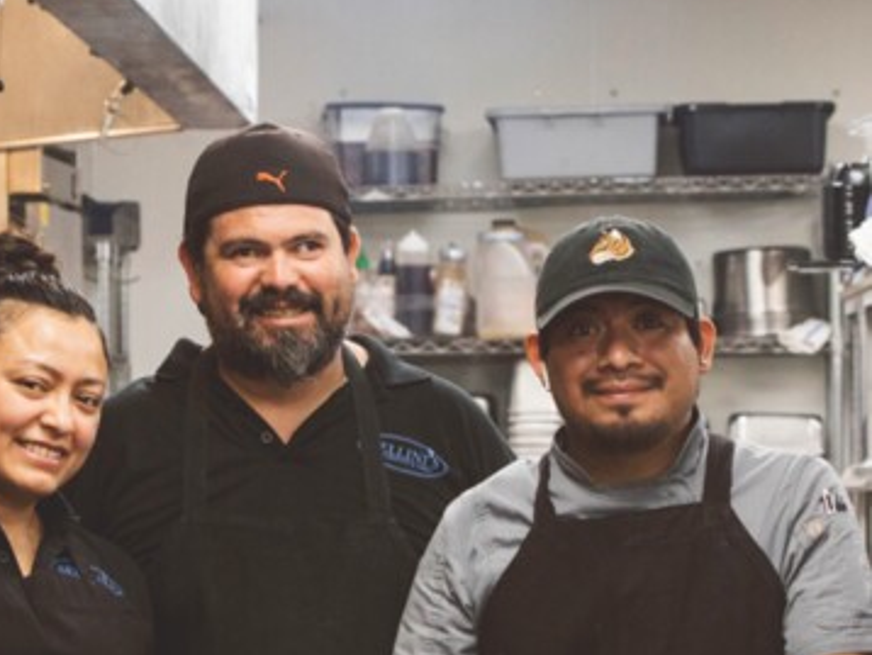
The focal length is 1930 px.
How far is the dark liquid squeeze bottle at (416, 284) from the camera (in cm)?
606.6
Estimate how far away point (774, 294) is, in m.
6.023
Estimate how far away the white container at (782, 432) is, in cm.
600.4
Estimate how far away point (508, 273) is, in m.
5.969
